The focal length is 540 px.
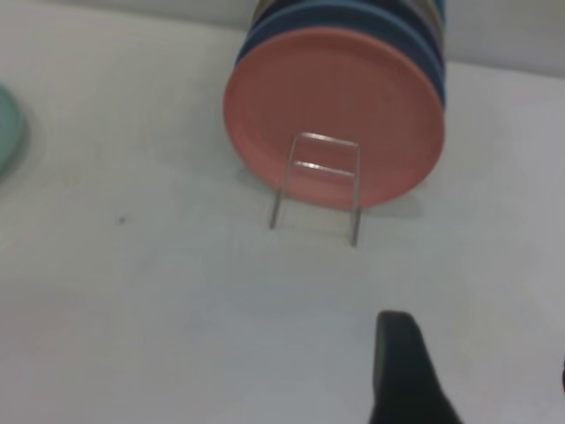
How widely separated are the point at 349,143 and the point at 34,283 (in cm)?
31.9

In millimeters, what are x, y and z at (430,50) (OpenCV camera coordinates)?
(132, -143, 466)

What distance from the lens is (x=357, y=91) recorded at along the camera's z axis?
464 millimetres

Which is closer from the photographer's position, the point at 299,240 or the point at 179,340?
the point at 179,340

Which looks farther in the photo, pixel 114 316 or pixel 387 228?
pixel 387 228

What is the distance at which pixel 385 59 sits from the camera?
1.404 ft

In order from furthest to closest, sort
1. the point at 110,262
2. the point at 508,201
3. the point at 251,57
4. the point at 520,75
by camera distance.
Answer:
the point at 520,75 > the point at 508,201 > the point at 110,262 > the point at 251,57

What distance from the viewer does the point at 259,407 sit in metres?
0.44

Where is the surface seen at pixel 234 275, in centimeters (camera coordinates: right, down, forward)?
(-4.1, 5.6, 51.2)

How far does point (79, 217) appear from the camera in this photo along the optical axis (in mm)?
543

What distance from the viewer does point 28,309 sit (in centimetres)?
48.4

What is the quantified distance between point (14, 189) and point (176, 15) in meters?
0.33

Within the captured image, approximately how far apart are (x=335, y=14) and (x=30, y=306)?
36.7 cm

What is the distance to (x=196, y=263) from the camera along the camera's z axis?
518 millimetres

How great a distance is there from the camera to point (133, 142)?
60.4 cm

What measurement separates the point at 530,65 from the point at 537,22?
6.2 cm

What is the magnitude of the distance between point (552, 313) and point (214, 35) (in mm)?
521

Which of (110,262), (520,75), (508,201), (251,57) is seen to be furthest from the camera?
(520,75)

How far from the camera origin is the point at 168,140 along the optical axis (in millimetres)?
609

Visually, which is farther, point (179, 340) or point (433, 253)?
point (433, 253)

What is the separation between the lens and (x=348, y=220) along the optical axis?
1.818 feet

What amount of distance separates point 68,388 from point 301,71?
32.9 centimetres

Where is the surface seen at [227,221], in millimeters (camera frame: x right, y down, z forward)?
(-51, 5, 548)
